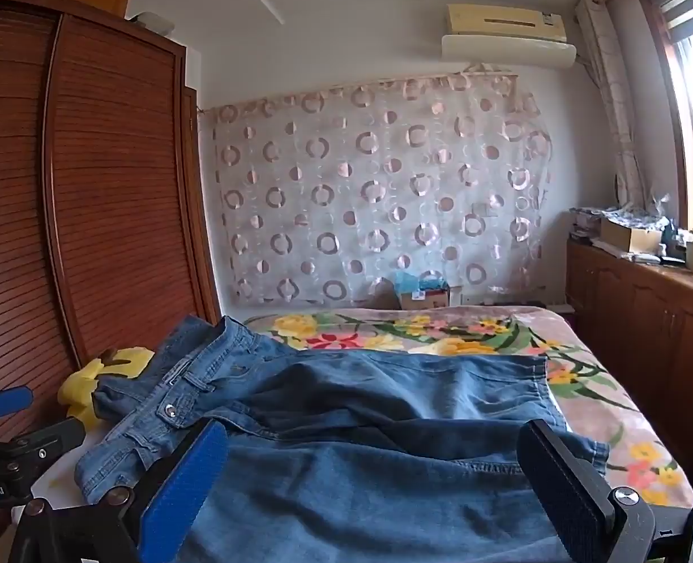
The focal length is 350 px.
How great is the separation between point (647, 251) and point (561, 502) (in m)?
1.78

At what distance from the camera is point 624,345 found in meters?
1.24

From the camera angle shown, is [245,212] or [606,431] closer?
[606,431]

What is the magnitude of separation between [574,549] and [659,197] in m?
2.06

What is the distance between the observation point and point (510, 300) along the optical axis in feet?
6.64

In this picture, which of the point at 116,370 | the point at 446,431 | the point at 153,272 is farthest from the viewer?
the point at 153,272

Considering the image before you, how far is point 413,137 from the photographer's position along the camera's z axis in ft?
6.47

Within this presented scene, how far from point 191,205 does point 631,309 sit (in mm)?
2052

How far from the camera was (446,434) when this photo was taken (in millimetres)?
297

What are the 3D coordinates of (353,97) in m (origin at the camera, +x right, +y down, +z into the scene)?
(0.024, -1.178, 1.987)

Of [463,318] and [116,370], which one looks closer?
[116,370]

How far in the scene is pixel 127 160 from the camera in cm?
101.5

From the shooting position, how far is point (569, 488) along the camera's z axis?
0.06 metres

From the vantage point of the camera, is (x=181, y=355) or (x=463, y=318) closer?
(x=181, y=355)

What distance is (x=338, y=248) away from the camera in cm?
220.0

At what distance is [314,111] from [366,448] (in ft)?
7.14

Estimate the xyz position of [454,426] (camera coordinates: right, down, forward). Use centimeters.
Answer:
(10.3, 13.8, 29.9)

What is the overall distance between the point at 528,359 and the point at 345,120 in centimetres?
197.1

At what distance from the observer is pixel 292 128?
6.890 feet

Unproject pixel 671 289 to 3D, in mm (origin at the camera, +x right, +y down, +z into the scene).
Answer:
(1234, -20, 891)

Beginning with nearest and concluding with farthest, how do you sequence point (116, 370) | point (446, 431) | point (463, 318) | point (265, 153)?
point (446, 431)
point (116, 370)
point (463, 318)
point (265, 153)

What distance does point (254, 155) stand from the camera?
2182 millimetres

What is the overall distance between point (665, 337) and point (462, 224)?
1.35m
